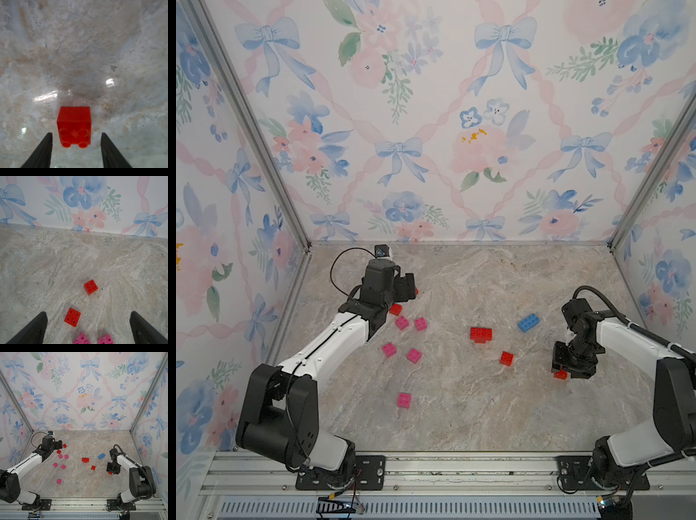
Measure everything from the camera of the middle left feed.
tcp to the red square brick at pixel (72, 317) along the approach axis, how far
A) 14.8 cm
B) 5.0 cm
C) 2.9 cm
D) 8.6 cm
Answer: D) 8.6 cm
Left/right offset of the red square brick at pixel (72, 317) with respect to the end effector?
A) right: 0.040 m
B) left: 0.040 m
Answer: B) left: 0.040 m
